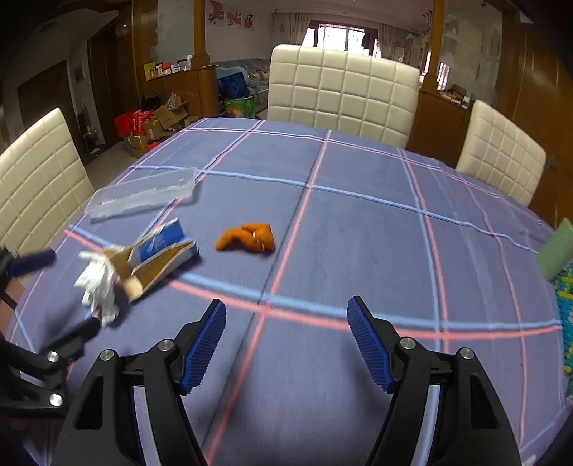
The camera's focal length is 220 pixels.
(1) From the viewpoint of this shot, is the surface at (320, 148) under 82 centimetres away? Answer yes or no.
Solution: yes
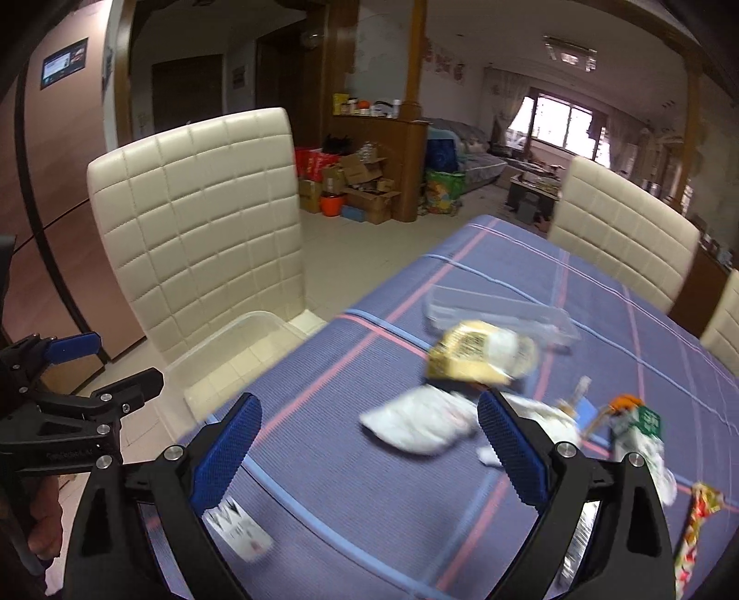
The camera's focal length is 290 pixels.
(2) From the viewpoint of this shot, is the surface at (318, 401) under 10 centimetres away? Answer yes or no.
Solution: no
